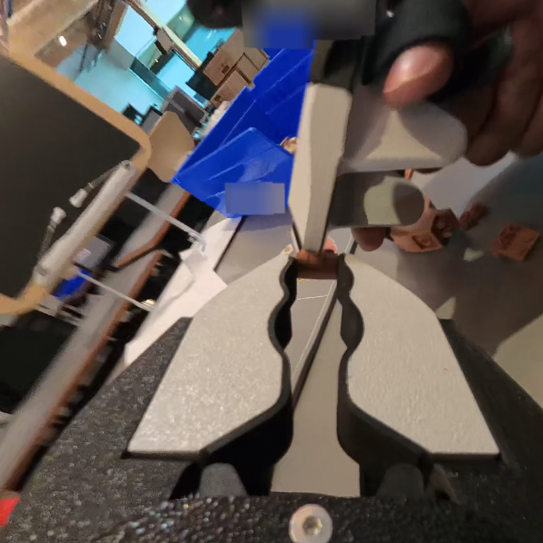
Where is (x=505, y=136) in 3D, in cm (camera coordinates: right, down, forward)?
(10.5, -6.0, 14.7)

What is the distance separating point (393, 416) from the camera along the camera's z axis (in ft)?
0.21

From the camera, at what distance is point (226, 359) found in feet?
0.27

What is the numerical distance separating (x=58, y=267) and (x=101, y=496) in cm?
52.4

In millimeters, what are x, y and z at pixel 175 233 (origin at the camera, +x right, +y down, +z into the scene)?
(-491, -194, 1968)

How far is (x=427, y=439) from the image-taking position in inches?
2.36

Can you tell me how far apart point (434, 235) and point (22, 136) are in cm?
58.4

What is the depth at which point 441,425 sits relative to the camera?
62 millimetres

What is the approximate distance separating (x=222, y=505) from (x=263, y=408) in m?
0.02

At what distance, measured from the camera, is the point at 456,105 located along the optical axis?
0.14 meters

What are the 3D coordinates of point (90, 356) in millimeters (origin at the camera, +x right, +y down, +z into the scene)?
(-723, 354, 1537)

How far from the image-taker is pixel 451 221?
0.19 meters

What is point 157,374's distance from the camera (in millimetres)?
80

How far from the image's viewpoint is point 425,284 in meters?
0.20

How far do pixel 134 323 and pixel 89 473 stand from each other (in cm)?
195.4

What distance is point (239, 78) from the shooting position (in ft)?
8.43
